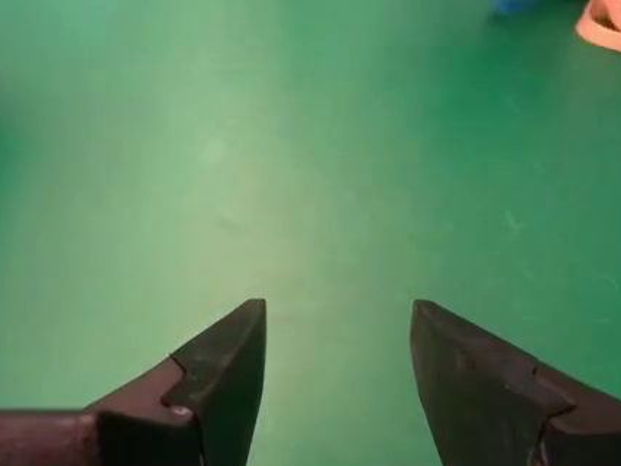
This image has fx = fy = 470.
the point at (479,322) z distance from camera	263mm.
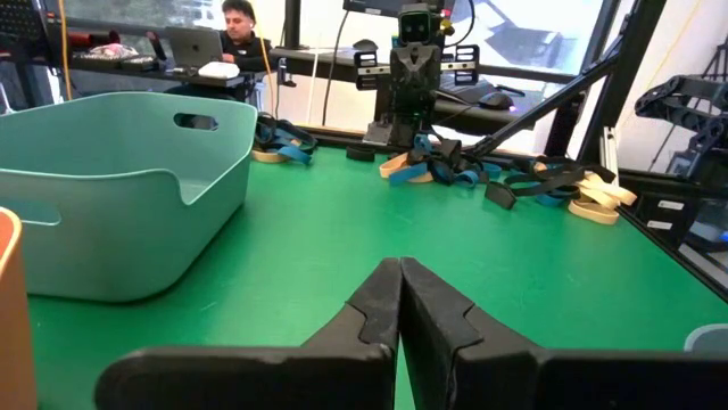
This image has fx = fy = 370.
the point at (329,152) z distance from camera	708mm.
